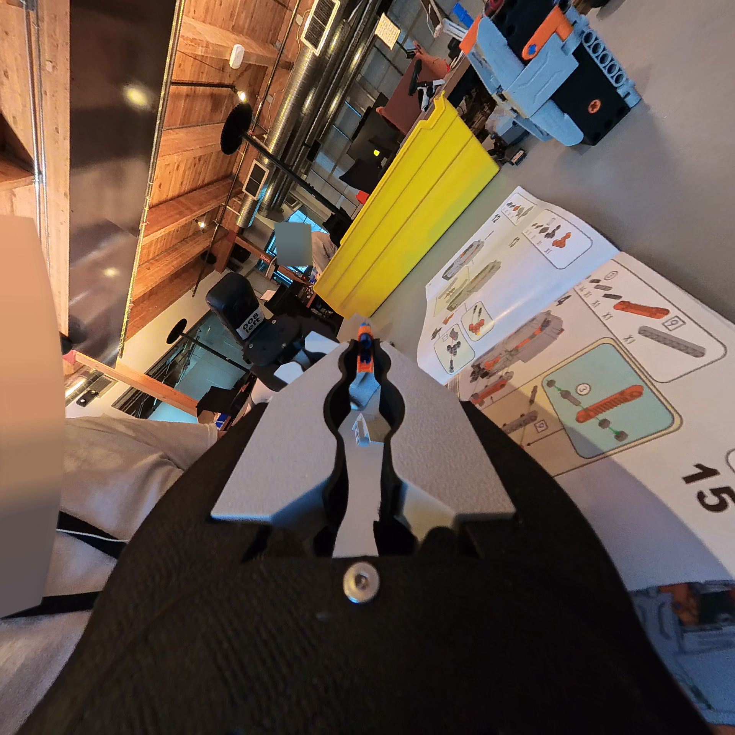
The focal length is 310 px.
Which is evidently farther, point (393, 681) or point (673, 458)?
point (673, 458)

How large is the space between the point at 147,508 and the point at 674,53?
0.610 m

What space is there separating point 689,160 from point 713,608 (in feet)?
0.595

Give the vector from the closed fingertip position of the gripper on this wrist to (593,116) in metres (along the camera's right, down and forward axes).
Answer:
(0.154, -0.156, 0.055)

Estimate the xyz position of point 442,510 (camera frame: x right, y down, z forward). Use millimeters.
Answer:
(16, 30, 65)

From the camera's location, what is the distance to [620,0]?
13.06 inches

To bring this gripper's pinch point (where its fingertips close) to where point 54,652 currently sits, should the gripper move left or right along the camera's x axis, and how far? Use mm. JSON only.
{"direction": "left", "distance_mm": 256}

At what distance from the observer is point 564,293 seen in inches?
6.20

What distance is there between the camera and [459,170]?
1.182ft

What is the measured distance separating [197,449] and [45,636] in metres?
0.243

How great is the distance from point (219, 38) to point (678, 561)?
18.757 feet

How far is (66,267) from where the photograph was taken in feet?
10.906

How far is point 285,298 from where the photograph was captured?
8.549ft

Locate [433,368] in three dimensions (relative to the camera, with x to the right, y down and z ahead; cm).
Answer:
(4.6, 0.0, 21.4)

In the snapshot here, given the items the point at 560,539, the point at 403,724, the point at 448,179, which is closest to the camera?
the point at 403,724

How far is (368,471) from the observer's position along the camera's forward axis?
0.235m

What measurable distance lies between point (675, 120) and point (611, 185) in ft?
0.124

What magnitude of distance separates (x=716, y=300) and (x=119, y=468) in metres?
0.517

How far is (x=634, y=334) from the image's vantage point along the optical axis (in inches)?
4.40

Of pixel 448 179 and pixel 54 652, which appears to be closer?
pixel 54 652

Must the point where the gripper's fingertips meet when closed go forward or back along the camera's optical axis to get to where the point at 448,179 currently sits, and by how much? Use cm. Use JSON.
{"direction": "forward", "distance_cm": 21.4}

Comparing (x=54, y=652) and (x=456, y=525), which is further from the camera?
(x=54, y=652)

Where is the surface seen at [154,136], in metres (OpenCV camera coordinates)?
(-1.698, -1.845, 2.462)

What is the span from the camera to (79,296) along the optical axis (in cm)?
363.6

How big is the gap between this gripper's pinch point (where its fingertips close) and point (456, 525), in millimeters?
103

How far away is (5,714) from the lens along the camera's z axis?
8.81 inches

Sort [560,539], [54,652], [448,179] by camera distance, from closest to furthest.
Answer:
[560,539] < [54,652] < [448,179]
